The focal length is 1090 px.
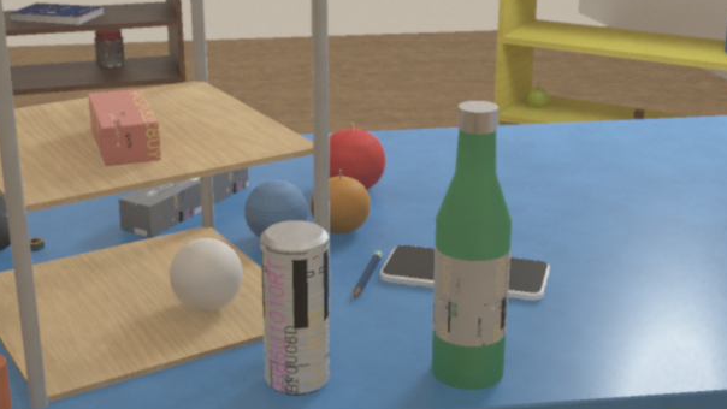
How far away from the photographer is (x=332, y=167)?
4.114 feet

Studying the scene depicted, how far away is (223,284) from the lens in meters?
0.969

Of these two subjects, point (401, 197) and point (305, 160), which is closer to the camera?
point (401, 197)

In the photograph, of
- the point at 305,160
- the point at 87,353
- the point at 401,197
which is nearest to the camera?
the point at 87,353

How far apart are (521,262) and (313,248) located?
328 mm

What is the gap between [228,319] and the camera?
3.236 ft

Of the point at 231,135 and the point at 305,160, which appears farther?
the point at 305,160

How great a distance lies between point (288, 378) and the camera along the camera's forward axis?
870mm

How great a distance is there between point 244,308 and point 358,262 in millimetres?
153

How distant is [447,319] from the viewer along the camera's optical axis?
87.4 cm

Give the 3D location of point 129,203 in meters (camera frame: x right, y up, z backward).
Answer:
(-0.252, 0.001, -1.165)

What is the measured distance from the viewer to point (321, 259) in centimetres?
84.2

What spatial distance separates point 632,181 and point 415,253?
0.357m

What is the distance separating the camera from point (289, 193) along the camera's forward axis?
1128mm

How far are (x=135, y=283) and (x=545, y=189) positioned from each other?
0.514 metres

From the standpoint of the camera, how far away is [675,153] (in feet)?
4.671

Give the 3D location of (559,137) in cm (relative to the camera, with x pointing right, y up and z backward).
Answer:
(26.6, 9.1, -148.2)
